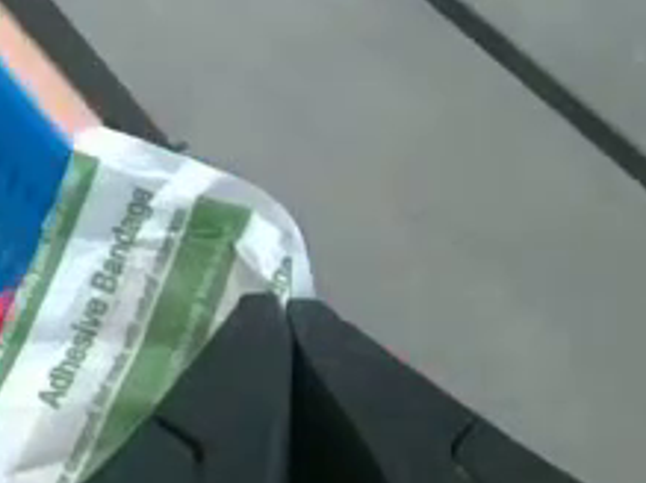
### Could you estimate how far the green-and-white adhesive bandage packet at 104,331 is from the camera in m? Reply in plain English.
Close to 0.13 m.

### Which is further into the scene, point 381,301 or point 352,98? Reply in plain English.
Point 352,98 is farther.

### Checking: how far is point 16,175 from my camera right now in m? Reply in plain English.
Roughly 0.24 m from the viewpoint.

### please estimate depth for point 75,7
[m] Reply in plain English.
That's 1.55 m.

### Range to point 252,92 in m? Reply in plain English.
Maybe 1.57 m.

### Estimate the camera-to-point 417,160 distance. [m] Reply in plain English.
Looks like 1.60 m.

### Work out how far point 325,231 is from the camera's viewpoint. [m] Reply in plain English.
Point 325,231 sits about 1.45 m away.

